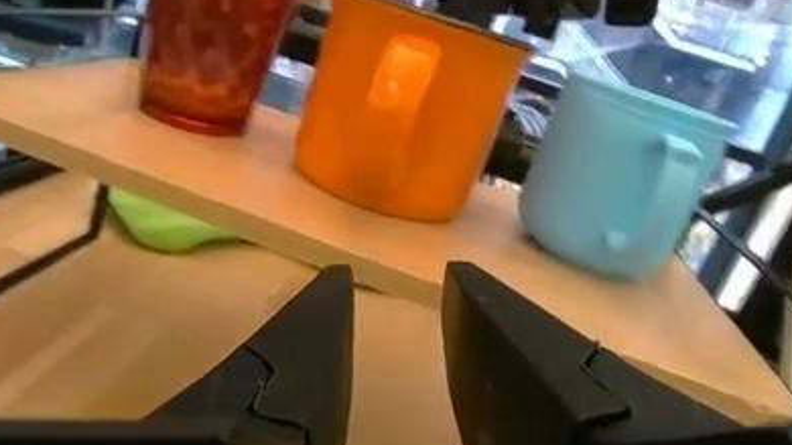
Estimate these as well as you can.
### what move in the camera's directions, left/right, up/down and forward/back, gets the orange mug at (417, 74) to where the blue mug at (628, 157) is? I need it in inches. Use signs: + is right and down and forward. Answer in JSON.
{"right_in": 3.9, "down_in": 1.4, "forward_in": 0.5}

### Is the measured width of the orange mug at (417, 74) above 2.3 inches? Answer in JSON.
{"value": true}

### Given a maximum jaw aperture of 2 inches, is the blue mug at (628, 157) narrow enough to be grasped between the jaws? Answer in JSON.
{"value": false}

